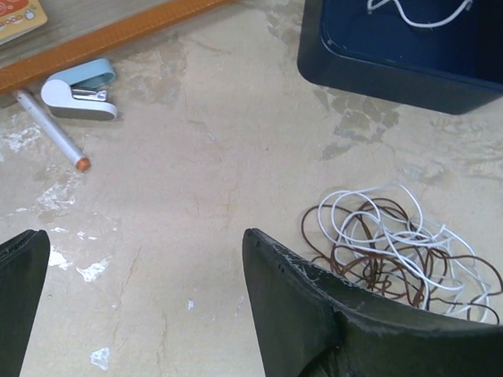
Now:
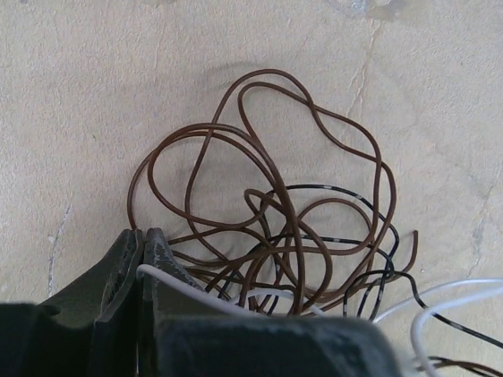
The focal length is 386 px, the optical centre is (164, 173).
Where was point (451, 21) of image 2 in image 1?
[467, 191]
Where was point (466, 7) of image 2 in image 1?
[477, 186]
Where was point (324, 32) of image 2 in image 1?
[396, 184]
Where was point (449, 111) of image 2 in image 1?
[464, 236]
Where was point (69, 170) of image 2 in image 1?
[272, 220]
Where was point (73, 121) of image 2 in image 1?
[278, 200]
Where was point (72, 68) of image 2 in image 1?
[281, 179]
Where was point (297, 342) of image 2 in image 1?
on the gripper
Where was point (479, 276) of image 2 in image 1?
hidden
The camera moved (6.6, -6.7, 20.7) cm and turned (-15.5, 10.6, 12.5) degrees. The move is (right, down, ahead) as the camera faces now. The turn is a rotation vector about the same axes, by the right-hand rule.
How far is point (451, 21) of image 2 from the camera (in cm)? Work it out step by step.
In image 1: (467, 191)
Lens distortion: too large to triangulate
Depth by eye ≈ 18.4 cm
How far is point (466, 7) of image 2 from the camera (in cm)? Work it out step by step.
In image 1: (477, 186)
Lens distortion: too large to triangulate
Depth by eye ≈ 18.6 cm
